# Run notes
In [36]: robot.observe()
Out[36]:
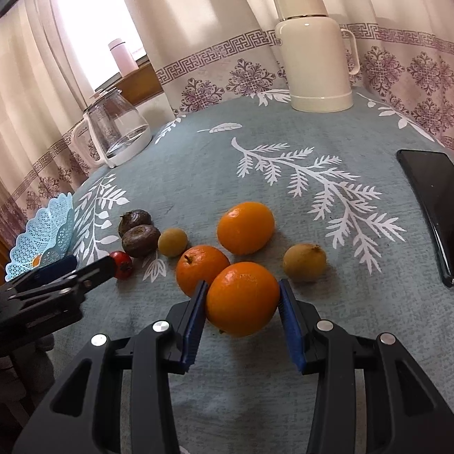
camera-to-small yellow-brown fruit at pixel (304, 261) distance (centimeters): 12.7
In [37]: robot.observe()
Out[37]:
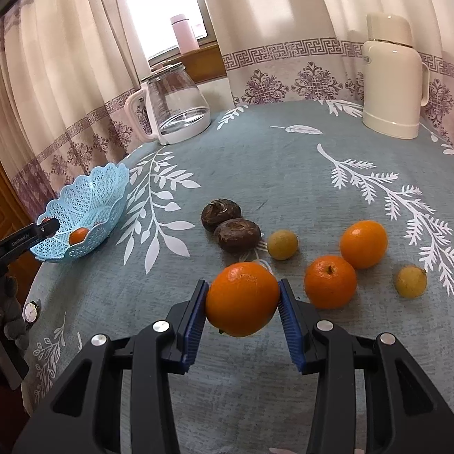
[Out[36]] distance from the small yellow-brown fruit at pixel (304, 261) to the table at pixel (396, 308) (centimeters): 7.0
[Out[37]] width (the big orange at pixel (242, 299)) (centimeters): 3.5
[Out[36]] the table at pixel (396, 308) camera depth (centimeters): 10.3
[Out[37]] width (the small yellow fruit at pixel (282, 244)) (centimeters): 2.7
